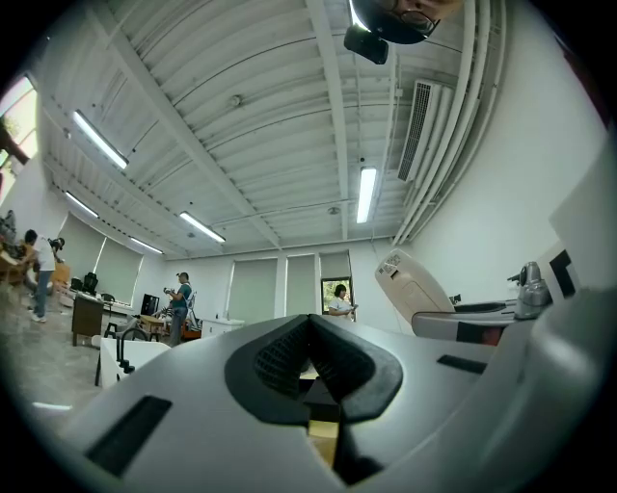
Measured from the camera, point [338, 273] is 386.8 centimeters away.
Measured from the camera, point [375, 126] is 143.3 centimeters away.
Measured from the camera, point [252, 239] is 413.4 centimeters away.
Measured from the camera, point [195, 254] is 477.6 centimeters away.
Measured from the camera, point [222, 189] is 207.2 centimeters away.
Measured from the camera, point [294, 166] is 202.8 centimeters away.
